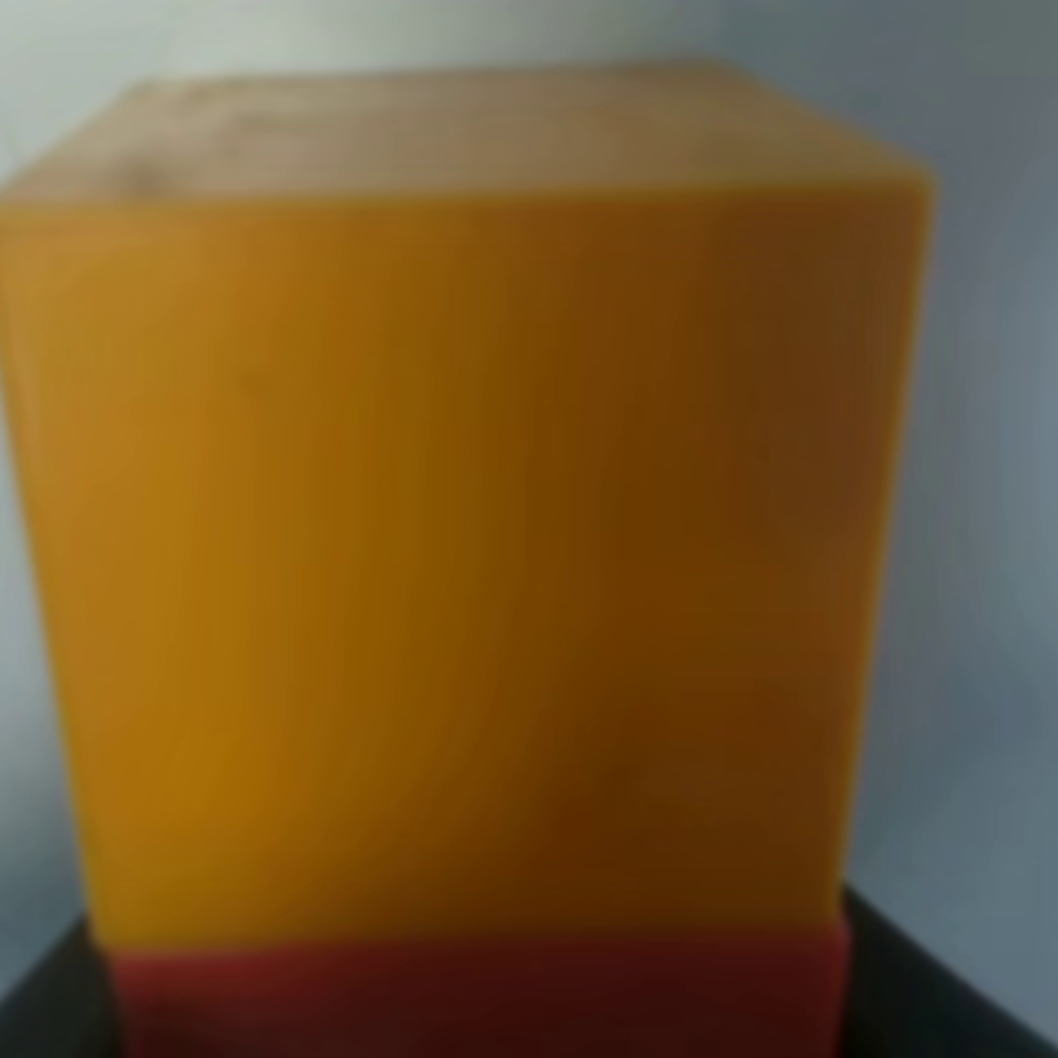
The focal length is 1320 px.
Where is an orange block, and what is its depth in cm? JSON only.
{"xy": [444, 530], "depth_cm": 7.1}
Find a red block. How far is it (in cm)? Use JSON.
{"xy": [479, 997], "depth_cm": 8.6}
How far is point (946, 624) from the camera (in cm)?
11.0
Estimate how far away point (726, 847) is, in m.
0.081
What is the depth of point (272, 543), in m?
0.072
